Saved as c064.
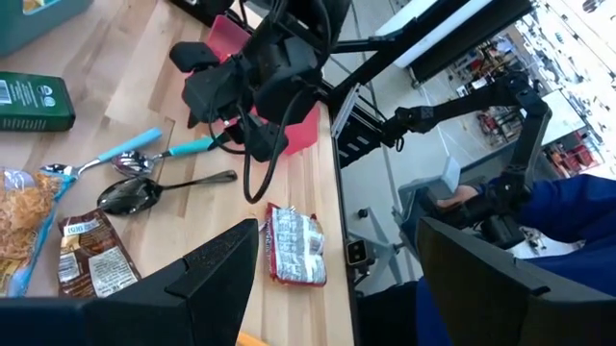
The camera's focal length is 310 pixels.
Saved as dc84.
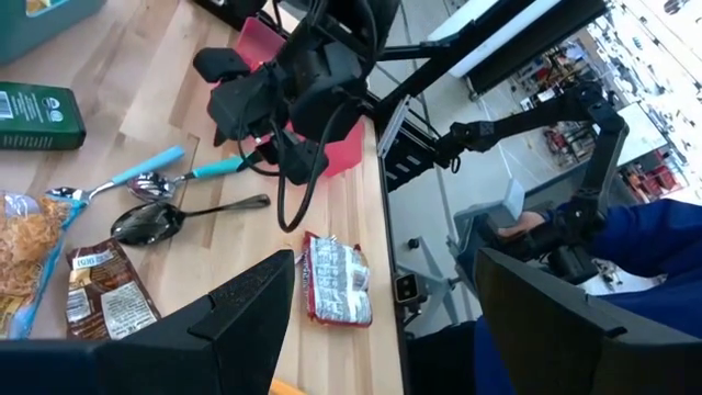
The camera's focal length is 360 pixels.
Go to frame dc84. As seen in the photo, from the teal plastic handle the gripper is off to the right.
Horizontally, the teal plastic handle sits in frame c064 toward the left.
